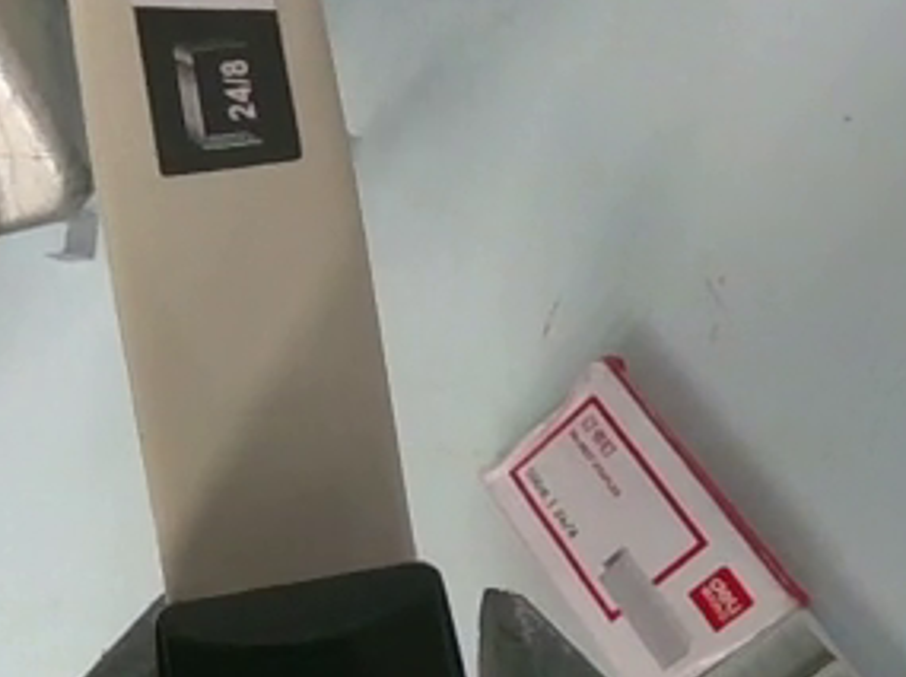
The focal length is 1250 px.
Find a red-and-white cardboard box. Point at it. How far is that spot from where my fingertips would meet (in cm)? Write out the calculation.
Where the fingertips would meet: at (354, 616), depth ≈ 14.9 cm
Red-and-white cardboard box: at (599, 491), depth ≈ 27.5 cm
Ahead = object depth − fingertip depth = 27.5 − 14.9 = 12.6 cm
Right of the fingertips ≈ 5.3 cm
Down from the fingertips ≈ -1.3 cm
Total distance = √(ahead² + right² + down²) = √(12.6² + 5.3² + (-1.3)²) = 13.7 cm
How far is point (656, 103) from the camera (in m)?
0.28
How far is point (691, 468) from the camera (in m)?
0.26
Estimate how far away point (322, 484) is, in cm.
12.6
